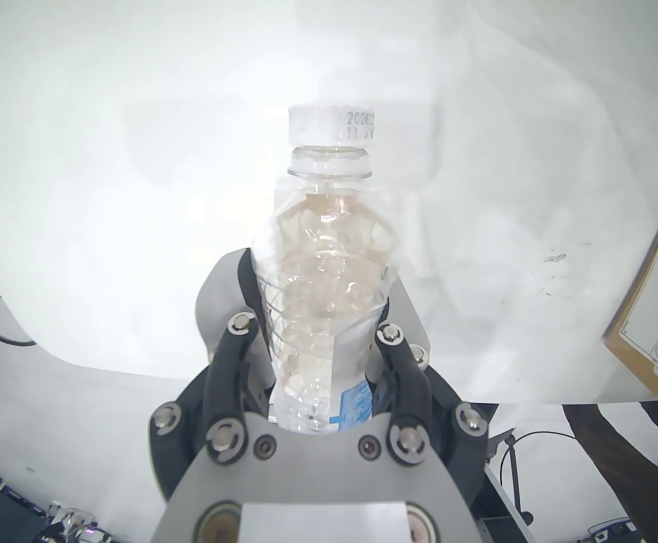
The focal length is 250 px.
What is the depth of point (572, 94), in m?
0.105
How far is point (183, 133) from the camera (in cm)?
13.4
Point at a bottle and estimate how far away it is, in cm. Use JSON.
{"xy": [323, 257], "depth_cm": 8.9}
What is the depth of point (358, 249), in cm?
9.1
